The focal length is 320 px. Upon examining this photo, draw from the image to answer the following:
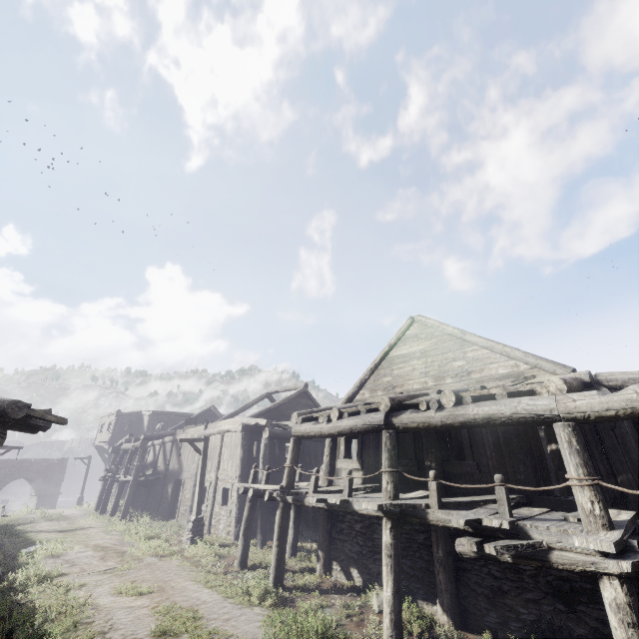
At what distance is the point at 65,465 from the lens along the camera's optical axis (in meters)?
38.3

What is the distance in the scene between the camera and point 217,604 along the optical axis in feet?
28.7

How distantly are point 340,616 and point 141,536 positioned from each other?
12014 millimetres

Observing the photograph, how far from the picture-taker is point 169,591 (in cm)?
972

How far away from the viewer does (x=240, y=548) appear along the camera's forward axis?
477 inches

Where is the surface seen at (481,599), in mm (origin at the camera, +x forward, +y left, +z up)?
(8016, -4070, -7026)

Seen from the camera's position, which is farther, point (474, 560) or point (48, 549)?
point (48, 549)

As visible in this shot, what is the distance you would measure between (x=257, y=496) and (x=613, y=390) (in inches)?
463

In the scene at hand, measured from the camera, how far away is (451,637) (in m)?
7.60

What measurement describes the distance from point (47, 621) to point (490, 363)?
14.0m

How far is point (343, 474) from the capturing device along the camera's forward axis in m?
12.5

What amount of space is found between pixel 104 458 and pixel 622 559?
136 ft

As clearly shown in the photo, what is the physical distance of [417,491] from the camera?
934 centimetres

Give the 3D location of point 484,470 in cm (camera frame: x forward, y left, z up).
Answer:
(895, -463, -424)

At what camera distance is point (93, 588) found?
32.8 ft

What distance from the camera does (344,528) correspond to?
11492mm

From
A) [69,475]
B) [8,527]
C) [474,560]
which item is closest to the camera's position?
[474,560]

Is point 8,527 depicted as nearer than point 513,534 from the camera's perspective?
No

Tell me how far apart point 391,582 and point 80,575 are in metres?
10.9

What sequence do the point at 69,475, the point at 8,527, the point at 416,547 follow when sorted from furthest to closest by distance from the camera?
the point at 69,475 > the point at 8,527 > the point at 416,547

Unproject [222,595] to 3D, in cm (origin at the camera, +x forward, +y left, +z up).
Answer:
(922, 281, -797)

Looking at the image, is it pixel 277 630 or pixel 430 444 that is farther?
pixel 430 444

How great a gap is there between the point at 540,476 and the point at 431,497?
4.73m
